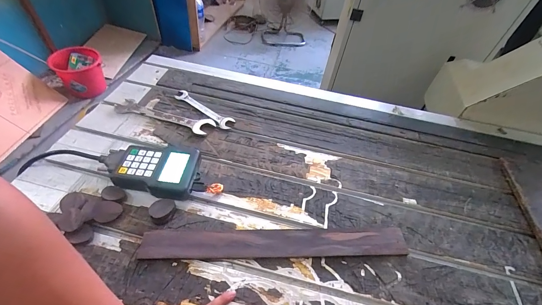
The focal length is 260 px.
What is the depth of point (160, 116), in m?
0.63
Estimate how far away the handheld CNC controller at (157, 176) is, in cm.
51.2
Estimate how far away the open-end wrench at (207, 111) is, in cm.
66.8
